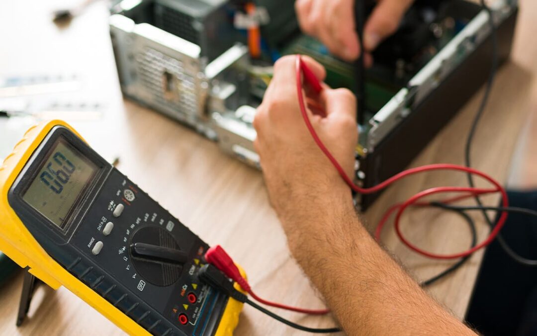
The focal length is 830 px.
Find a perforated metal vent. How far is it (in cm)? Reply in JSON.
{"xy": [168, 91], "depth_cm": 86.9}
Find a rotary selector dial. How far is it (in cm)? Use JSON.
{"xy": [156, 256], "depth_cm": 65.6}
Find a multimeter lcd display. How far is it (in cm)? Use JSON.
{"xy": [60, 182], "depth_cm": 62.1}
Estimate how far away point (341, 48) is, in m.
0.88
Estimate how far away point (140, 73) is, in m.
0.89
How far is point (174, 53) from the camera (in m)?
0.83
